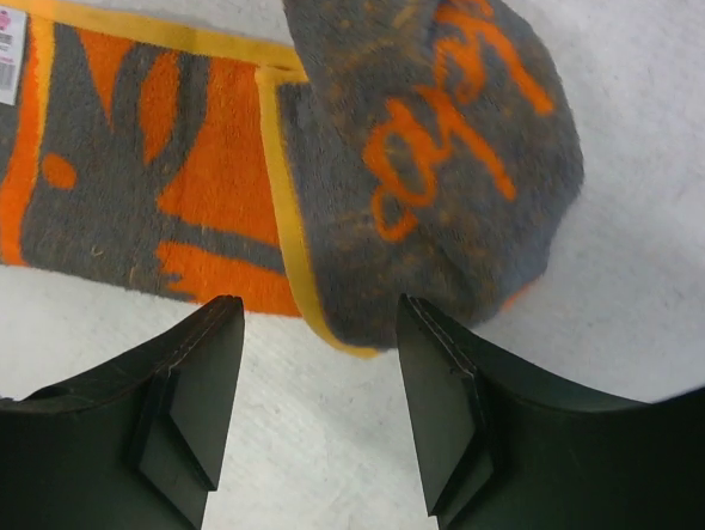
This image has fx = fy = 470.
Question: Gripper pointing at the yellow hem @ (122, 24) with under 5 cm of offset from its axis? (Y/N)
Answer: N

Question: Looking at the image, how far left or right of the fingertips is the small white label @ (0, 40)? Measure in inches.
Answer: Left: 6.5 in

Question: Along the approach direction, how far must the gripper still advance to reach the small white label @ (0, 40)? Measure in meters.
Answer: 0.155 m

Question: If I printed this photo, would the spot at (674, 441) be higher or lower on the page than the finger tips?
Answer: Lower

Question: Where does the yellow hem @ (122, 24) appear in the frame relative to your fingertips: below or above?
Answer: Above

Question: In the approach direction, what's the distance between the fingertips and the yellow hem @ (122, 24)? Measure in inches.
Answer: 5.0 in

